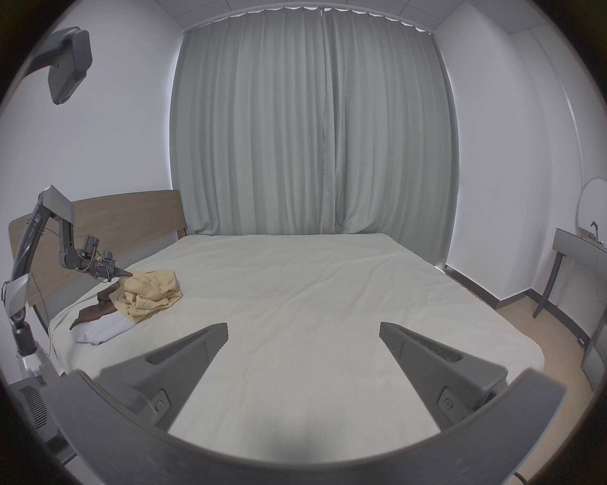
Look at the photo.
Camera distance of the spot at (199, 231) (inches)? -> The spot at (199, 231) sits 57.4 inches from the camera.
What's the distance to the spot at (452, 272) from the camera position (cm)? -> The camera sees the spot at (452, 272) at a depth of 135.3 centimetres.
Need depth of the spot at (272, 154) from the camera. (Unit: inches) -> The distance between the lens and the spot at (272, 154) is 50.3 inches.
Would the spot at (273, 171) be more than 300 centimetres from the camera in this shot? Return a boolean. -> False
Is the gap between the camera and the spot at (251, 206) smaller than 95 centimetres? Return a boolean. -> False
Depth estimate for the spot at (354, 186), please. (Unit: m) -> The distance between the lens and the spot at (354, 186) is 1.328 metres.
